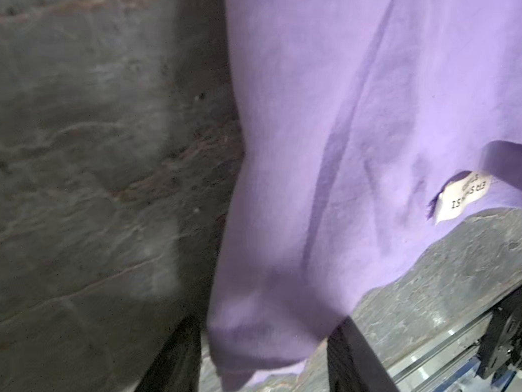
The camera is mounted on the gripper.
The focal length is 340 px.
If one sentence says the lavender t-shirt at (x=408, y=44) is not left of centre and another says the lavender t-shirt at (x=408, y=44) is not right of centre, which sentence is correct, the second or the first?
Answer:
the first
From the camera's view, which way would the white label at (x=463, y=196) have to be slid to move it away from the gripper, right or left?
Answer:
right
